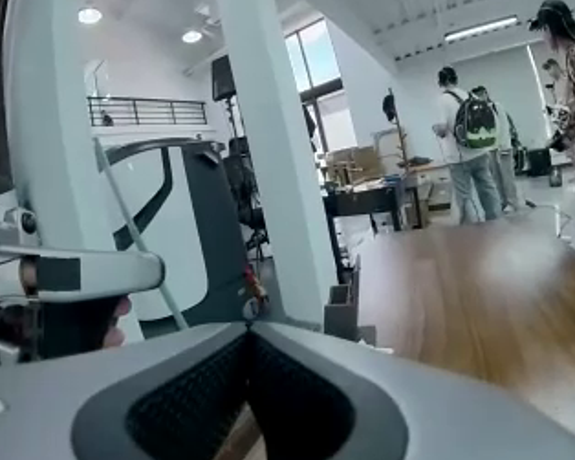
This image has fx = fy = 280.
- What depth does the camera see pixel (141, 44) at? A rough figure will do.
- Maybe 527 centimeters.
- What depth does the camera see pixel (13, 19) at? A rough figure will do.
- Maybe 89 centimeters.
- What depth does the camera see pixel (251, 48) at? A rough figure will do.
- Maybe 112 centimeters.
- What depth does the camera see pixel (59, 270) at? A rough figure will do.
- Maybe 13 centimeters.
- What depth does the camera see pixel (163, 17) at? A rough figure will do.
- Maybe 481 centimeters.
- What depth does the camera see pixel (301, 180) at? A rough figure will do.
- Maybe 124 centimeters.
